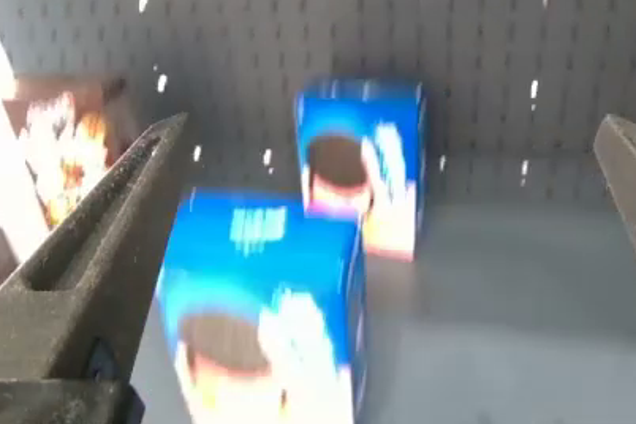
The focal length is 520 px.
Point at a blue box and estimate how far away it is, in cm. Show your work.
Location: (359, 116)
Edges: (299, 170), (424, 170)
Span in pixels = 424 − 299 = 125 px
Actual span ≈ 10.2 cm
Distance = focal length × actual span / span in pixels = 520 × 10.2 / 125 = 42.4 cm
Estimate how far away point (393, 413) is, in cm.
31.3
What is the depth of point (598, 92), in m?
0.444
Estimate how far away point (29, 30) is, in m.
0.493
